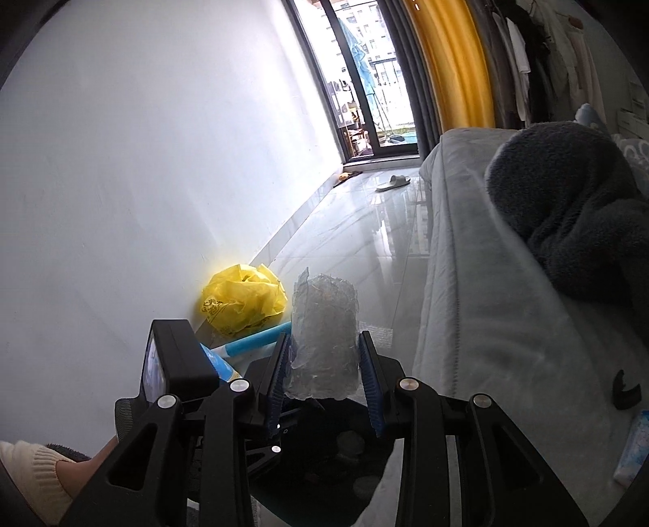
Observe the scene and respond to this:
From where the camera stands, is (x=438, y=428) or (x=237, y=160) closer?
(x=438, y=428)

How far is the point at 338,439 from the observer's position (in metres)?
0.501

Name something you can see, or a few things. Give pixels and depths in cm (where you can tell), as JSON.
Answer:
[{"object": "slipper", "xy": [391, 182], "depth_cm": 160.2}, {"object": "dark bin", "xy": [345, 478], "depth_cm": 42.3}, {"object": "grey blanket", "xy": [568, 202]}]

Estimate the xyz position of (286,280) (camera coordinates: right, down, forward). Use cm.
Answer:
(-17.5, 3.2, 113.9)

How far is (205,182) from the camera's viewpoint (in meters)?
0.918

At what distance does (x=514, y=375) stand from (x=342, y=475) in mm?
486

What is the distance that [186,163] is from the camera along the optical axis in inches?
32.16

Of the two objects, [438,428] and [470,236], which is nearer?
[438,428]

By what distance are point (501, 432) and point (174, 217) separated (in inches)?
39.72

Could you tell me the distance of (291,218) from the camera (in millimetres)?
1456

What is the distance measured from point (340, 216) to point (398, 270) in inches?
25.39

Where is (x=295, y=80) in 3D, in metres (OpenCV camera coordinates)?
(-0.214, -1.414, 1.422)

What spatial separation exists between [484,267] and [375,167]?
194.5cm

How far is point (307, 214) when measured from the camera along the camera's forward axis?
1611mm

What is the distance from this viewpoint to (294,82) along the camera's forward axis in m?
1.414

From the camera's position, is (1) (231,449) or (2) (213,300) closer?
(1) (231,449)

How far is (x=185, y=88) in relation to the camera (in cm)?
72.2

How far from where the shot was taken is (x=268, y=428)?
0.208 feet
